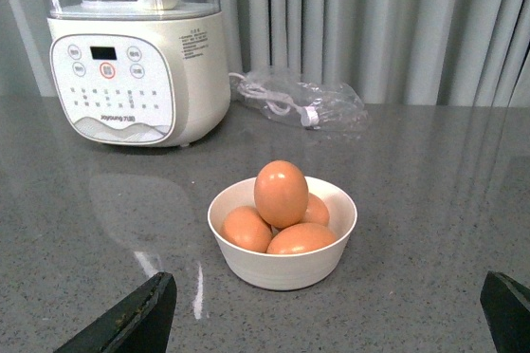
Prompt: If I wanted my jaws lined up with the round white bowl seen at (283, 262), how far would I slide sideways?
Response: 1.4cm to the left

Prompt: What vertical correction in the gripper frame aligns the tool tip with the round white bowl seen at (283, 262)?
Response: 10.2cm down

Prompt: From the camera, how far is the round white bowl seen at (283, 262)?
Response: 26.5cm

